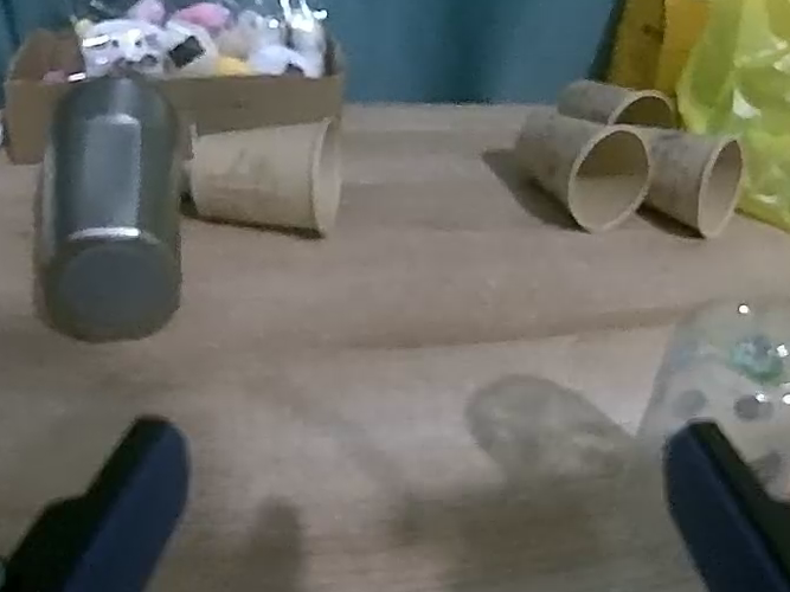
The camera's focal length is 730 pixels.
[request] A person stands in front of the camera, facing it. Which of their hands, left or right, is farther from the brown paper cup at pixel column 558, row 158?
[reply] right
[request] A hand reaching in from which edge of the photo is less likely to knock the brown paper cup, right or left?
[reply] left
